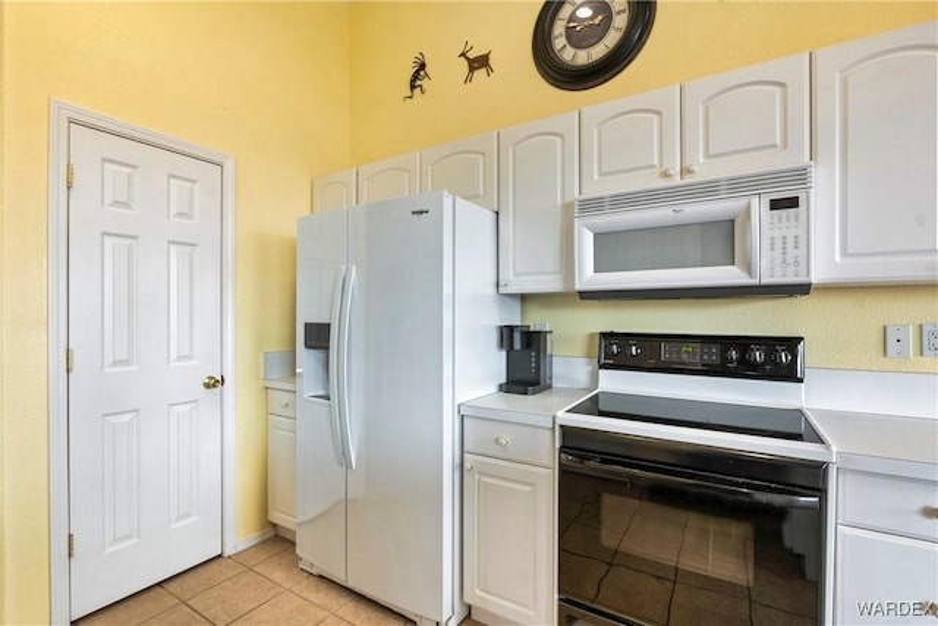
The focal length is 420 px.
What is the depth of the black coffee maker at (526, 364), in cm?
202.1
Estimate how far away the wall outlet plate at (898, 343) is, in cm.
150.8
